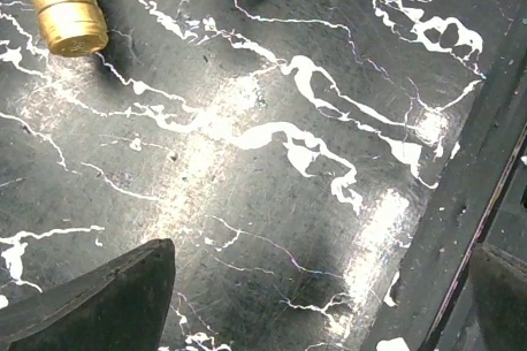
How far must the arm move sideways so the gripper is aligned with the slim brown bottle located at column 67, row 12? 11.7 centimetres left
From the camera, how far is the slim brown bottle located at column 67, row 12? Approximately 22.5 centimetres
